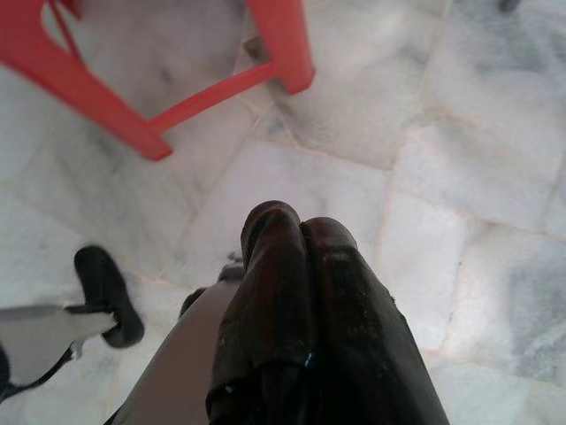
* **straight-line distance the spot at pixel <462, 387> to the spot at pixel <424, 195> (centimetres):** 34
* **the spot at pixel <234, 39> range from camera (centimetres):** 62
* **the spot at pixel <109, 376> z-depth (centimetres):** 65
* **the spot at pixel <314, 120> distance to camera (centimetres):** 62
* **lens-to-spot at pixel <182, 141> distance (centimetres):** 63
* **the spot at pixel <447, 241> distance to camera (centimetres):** 62
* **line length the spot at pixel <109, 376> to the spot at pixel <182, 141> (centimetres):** 45
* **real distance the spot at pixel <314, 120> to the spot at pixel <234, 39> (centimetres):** 20
